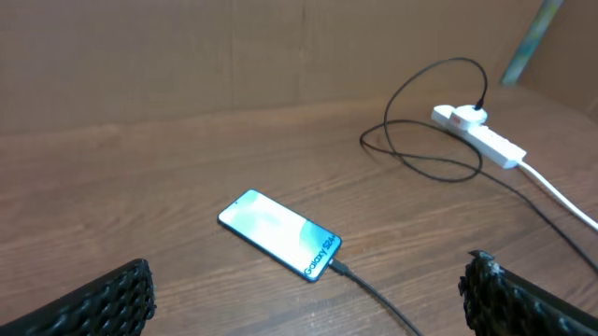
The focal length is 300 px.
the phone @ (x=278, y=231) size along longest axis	0.15 metres
